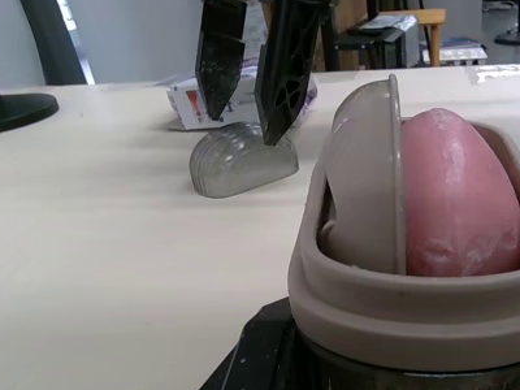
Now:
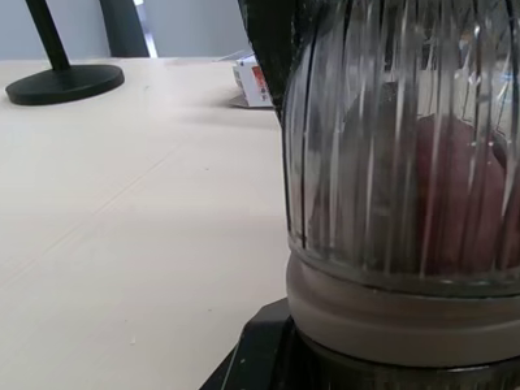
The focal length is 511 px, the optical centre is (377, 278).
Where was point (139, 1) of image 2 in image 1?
[72, 27]
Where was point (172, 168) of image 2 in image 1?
[110, 192]
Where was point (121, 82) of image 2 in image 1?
[55, 110]
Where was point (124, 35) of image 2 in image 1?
[58, 62]
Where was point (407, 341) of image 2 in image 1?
moved
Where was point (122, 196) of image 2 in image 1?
[60, 222]
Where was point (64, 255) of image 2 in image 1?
[1, 282]
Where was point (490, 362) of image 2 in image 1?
on the gripper
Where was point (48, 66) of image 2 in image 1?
out of view
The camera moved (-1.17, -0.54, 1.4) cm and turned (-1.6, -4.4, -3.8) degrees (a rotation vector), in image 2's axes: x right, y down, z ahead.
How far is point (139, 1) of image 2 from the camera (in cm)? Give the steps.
Match in image 1: (72, 27)
Lens distortion: too large to triangulate
Estimated depth ≈ 86.5 cm
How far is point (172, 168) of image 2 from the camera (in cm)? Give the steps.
Match in image 1: (110, 192)
Lens distortion: small
Corrected for the turn = (110, 192) rotated by (1.6, 4.4, 3.8) degrees = (163, 165)
Parallax in x = 163 − 172 = -9 px, too small to triangulate
Estimated depth ≈ 30.4 cm
